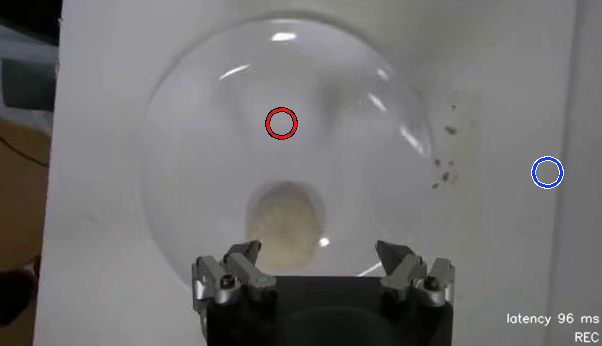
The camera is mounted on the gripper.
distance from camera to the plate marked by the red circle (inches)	13.4
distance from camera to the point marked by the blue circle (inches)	14.8
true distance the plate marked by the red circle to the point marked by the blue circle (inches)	13.0
